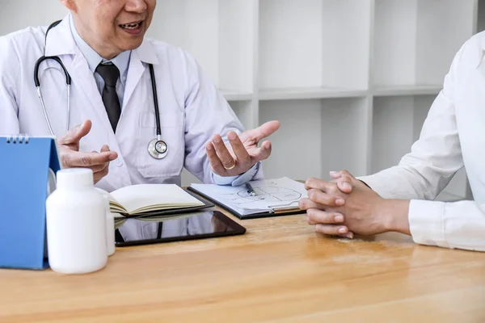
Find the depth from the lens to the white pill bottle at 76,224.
around 1.23 m
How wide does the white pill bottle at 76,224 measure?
around 0.08 m
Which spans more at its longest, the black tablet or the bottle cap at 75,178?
the black tablet
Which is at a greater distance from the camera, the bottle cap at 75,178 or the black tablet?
the black tablet
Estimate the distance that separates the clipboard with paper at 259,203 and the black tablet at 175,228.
around 0.20 m
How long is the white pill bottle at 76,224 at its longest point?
around 0.14 m
